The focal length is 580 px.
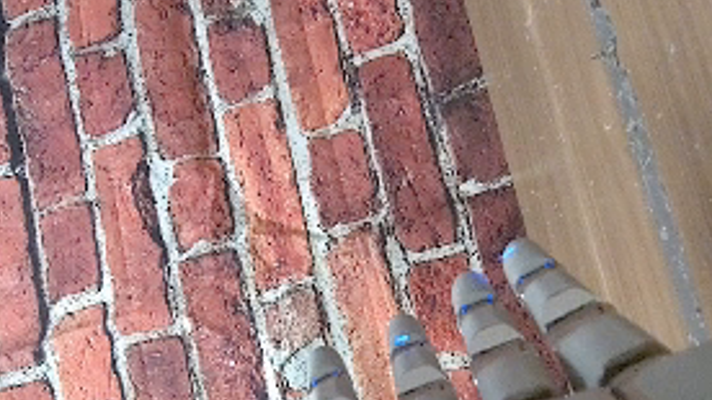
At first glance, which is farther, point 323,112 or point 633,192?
point 323,112

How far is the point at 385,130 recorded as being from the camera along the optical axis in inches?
22.18

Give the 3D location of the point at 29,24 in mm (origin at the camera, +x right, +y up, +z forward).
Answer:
(-342, 164, 637)

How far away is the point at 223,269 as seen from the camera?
54.1 cm

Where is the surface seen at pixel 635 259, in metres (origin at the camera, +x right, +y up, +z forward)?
(0.139, -0.028, 0.287)

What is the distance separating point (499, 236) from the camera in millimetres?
521

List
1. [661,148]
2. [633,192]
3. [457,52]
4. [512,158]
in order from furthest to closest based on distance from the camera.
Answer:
[457,52] > [512,158] > [633,192] > [661,148]

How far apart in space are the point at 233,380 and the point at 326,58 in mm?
301

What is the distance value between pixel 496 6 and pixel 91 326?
1.446 feet

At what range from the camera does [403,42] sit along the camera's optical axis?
585mm

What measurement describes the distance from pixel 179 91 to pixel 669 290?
0.488 meters

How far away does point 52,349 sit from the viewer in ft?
1.774

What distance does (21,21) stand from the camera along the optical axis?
64.0 cm

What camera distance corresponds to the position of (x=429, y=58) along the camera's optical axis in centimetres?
57.7

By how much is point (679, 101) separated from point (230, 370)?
1.373 ft

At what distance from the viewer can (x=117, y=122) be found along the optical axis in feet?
1.957

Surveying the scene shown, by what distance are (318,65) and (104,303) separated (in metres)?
0.297

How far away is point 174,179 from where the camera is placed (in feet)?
1.886

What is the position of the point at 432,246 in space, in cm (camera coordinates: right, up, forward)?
(6.9, -4.1, 52.5)

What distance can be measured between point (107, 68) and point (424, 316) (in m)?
0.396

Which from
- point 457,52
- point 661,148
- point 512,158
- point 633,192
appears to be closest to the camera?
point 661,148

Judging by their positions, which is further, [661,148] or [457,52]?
[457,52]
